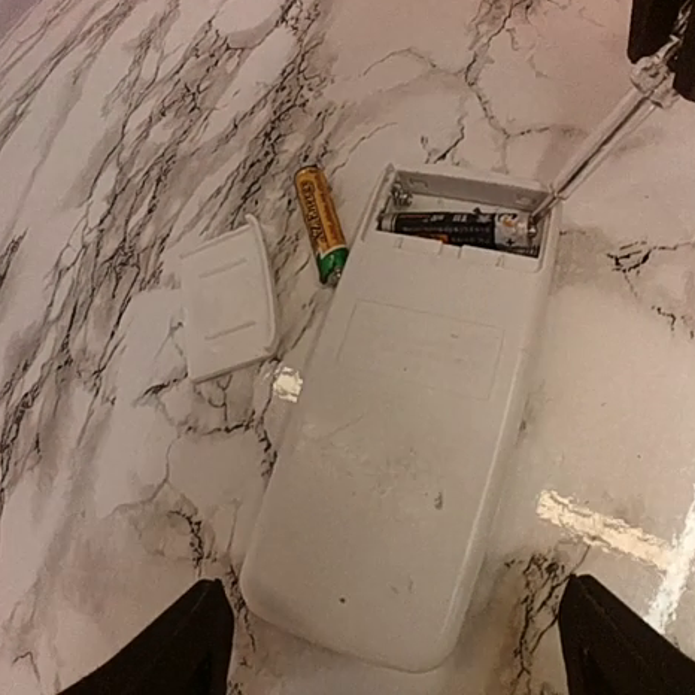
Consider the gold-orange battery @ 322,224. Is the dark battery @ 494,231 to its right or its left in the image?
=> right
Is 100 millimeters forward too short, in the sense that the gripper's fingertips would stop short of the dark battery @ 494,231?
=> no
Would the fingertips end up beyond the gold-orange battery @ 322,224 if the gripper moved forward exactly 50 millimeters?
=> no
